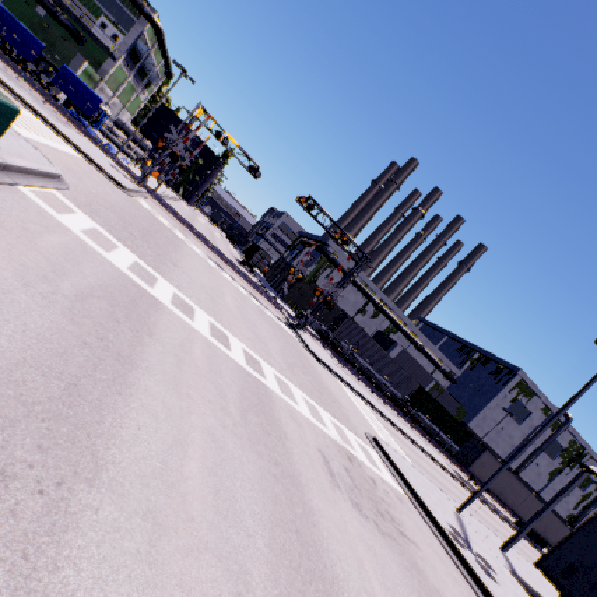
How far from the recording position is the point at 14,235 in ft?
26.3

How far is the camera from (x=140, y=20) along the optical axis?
5668 cm

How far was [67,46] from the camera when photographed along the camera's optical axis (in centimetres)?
4892

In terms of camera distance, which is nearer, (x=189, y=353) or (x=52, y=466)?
(x=52, y=466)

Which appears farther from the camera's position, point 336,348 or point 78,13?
point 78,13

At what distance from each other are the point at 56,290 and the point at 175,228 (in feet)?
86.1

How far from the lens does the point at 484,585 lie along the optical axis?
1112cm

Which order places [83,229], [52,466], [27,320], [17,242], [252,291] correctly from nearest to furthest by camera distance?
[52,466]
[27,320]
[17,242]
[83,229]
[252,291]

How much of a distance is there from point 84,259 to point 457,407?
63010 mm

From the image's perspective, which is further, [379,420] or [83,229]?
[379,420]

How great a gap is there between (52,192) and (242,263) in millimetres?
51901

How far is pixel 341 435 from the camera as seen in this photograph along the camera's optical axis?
15.1 m

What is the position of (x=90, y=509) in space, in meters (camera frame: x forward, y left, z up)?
(3.70, 1.82, -1.85)

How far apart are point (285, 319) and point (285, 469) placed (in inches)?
1268

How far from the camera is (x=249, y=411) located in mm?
9508

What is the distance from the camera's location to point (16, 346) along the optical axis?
16.6 ft

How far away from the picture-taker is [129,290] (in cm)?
1051

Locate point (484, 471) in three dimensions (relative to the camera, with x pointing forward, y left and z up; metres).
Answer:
(40.29, -17.55, -16.47)

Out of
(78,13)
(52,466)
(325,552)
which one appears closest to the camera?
(52,466)

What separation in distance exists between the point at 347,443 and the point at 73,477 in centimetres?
1182

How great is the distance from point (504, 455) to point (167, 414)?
71.0m

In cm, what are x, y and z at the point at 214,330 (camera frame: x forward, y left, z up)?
(1382, 259, -107)

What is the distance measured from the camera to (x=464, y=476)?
4807 centimetres
